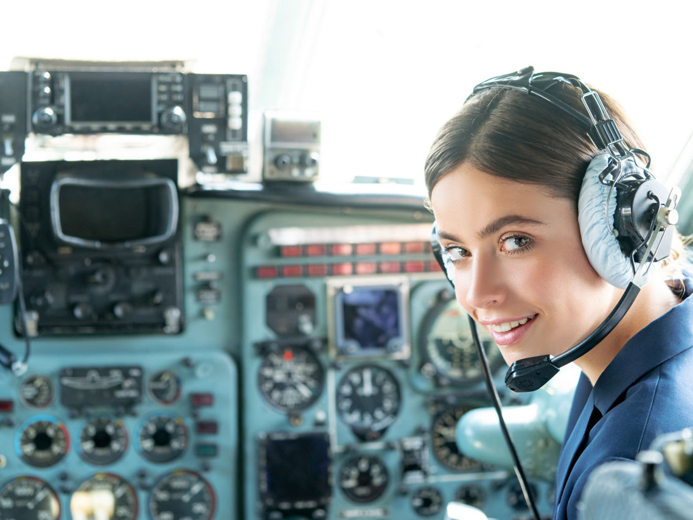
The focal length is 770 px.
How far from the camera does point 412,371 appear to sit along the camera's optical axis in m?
2.95

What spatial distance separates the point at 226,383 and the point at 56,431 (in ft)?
2.05

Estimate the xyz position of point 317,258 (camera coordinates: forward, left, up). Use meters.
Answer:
(2.90, 0.11, 0.01)

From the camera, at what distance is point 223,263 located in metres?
2.91

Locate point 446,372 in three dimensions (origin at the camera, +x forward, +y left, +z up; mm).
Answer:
(2935, -383, -431)

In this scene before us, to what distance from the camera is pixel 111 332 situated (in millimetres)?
2802

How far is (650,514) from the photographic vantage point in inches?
19.2

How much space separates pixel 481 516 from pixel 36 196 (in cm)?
192

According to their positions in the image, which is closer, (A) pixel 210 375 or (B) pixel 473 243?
(B) pixel 473 243

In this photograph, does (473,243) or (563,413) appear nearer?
(473,243)

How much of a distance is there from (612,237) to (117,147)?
7.25 ft

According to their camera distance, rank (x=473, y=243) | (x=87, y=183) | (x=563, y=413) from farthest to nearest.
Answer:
(x=87, y=183) > (x=563, y=413) > (x=473, y=243)

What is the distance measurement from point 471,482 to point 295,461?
688mm

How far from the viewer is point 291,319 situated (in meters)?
2.89

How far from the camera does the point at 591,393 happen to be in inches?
48.7

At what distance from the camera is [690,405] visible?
999mm

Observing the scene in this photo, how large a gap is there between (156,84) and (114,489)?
1.46 m

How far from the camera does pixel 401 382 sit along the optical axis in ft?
9.73

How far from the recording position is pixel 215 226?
2872mm

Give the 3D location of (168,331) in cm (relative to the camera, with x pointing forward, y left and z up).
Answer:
(283, 65, -26)

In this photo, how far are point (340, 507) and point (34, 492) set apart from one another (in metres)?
1.11

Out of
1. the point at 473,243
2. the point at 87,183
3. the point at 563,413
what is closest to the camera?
the point at 473,243

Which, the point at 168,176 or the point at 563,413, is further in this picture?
the point at 168,176
